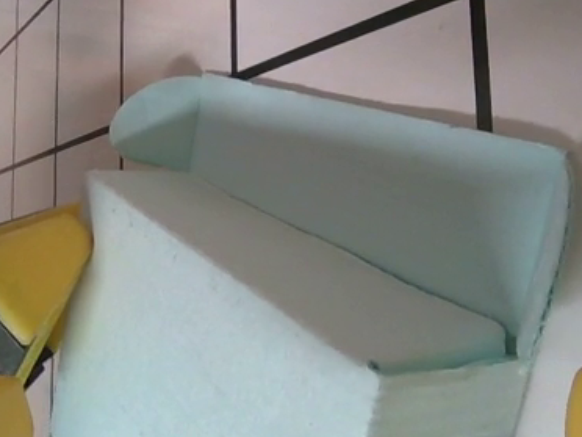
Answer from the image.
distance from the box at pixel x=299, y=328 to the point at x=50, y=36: 0.337 meters
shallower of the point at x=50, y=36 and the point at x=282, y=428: the point at x=282, y=428
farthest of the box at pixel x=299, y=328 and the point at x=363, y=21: the point at x=363, y=21
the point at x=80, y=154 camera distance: 0.338 meters
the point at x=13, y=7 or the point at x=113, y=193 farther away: the point at x=13, y=7
